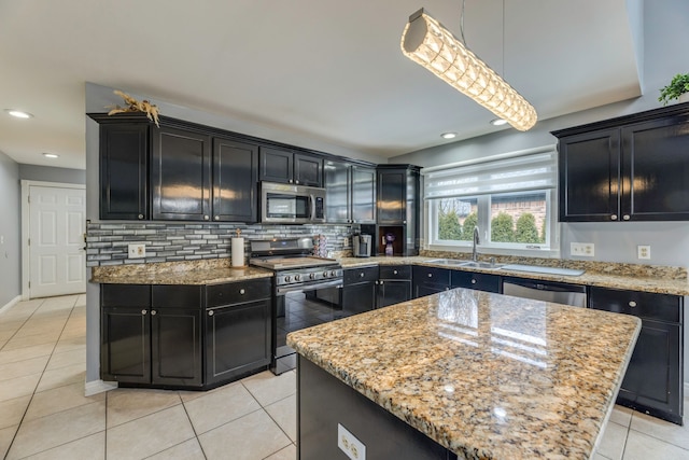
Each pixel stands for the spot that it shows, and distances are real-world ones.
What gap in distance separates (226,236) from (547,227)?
3.29 metres

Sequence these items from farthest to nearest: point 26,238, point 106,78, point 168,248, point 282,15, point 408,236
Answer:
point 26,238 → point 408,236 → point 168,248 → point 106,78 → point 282,15

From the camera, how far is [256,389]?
7.97 feet

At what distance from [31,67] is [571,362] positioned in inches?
137

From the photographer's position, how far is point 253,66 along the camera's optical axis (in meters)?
2.09

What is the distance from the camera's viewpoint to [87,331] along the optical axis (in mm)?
2340

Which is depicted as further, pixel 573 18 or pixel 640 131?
pixel 640 131

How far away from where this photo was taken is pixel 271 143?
3.07m

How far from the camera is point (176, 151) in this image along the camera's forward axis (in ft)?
8.28

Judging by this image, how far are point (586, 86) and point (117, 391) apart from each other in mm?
4378

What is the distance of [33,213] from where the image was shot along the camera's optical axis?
515 cm

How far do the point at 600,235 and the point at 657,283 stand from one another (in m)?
0.65

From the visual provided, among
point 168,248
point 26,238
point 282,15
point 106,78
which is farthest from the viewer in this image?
point 26,238

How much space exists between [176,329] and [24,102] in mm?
2517

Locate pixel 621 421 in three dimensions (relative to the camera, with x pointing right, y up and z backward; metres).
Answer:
(1.88, -1.30, -2.04)

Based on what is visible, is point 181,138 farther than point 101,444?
Yes

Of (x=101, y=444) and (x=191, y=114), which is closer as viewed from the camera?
(x=101, y=444)

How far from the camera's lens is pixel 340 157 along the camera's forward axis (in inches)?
145

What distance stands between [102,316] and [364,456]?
2.41 m

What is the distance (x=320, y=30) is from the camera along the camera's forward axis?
5.62 feet

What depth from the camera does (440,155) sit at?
156 inches

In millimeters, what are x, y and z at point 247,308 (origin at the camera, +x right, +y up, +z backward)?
(-825, -666, -2549)

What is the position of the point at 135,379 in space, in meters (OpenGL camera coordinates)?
(-1.62, -1.16, -2.33)
